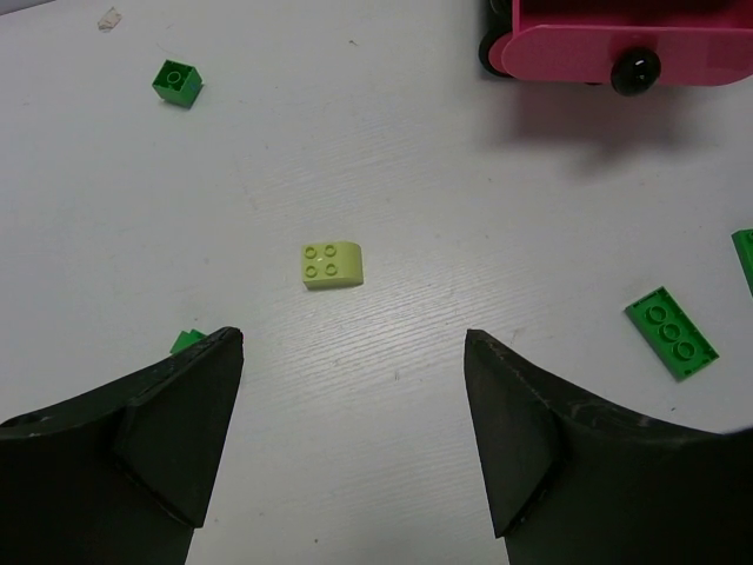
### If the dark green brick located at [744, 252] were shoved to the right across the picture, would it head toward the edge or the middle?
The edge.

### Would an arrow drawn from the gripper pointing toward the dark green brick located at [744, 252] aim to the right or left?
Right.

